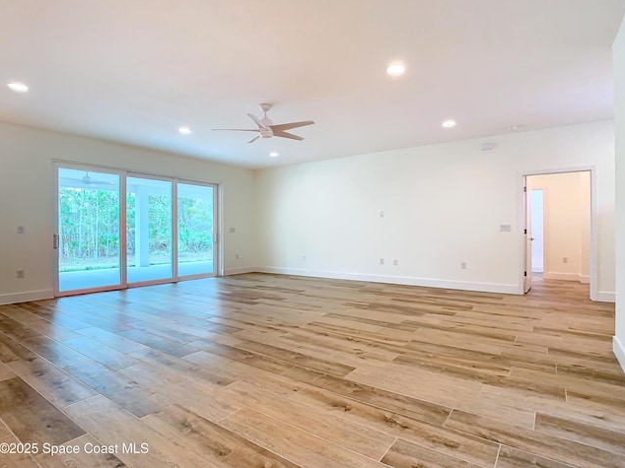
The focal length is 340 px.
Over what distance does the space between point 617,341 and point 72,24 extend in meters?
5.06

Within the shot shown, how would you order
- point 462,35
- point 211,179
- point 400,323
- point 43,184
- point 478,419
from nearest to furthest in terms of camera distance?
point 478,419 → point 462,35 → point 400,323 → point 43,184 → point 211,179

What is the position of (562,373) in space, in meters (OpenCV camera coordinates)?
(1.86, 1.04, 2.49)

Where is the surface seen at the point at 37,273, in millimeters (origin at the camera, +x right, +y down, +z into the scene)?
(-4424, 635, 5417)

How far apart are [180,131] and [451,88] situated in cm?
405

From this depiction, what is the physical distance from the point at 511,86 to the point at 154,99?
4.16 metres

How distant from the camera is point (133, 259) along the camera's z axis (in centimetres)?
666

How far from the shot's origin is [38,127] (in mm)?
5261

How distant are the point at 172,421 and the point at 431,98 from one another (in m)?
4.13

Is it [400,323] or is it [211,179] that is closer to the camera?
[400,323]

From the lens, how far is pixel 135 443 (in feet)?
5.53

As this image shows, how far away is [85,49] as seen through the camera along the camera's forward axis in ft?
9.71

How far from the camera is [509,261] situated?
18.7 feet

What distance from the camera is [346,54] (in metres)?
3.06

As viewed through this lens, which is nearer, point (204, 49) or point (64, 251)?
point (204, 49)

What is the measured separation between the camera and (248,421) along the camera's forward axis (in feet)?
6.19

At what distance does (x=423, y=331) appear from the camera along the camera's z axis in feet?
11.7

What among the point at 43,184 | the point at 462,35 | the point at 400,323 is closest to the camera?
the point at 462,35

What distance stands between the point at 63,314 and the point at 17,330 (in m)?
0.72

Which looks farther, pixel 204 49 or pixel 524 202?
pixel 524 202

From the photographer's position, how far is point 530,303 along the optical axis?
4.90 meters

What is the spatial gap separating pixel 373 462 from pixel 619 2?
11.1 ft

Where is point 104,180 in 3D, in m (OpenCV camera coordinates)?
(-3.88, -0.99, 6.25)
